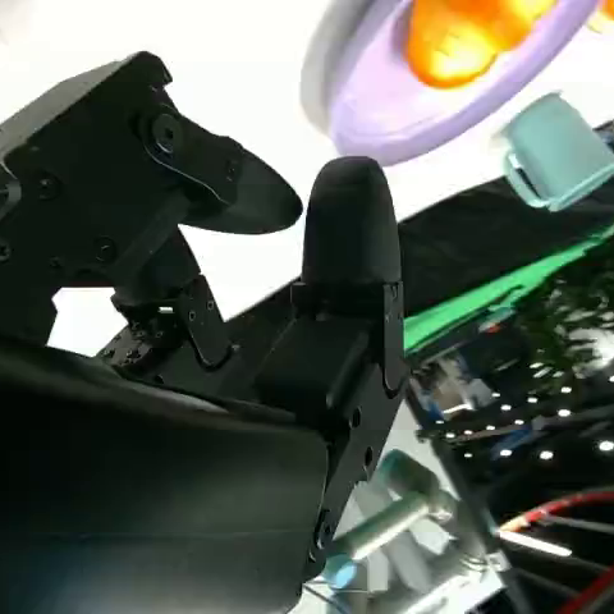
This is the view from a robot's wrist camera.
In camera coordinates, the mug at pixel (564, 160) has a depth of 19in.
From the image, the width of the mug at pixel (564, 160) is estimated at 3in.
